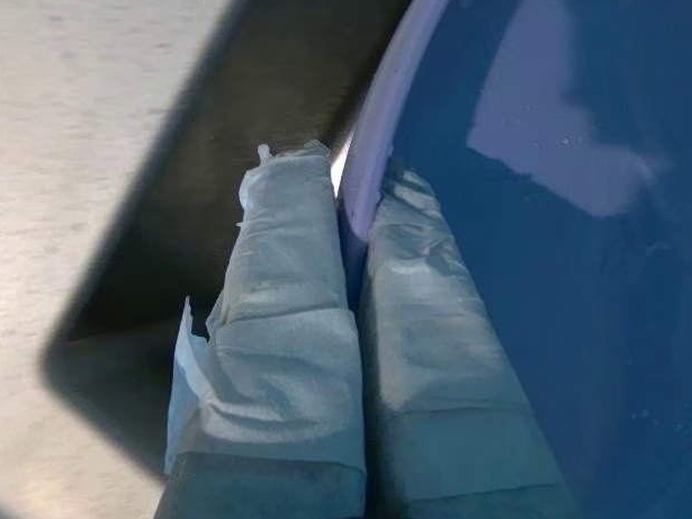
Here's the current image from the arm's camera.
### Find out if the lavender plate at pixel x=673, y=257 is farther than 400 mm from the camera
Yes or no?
no

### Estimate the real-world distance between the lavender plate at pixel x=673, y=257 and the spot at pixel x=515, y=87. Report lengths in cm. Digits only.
7.2

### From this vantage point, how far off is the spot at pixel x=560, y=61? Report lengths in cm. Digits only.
16.4

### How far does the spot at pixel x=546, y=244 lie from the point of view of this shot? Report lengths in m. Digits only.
0.175

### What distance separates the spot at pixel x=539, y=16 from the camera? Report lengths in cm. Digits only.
15.7

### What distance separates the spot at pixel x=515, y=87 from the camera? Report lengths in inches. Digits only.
6.3

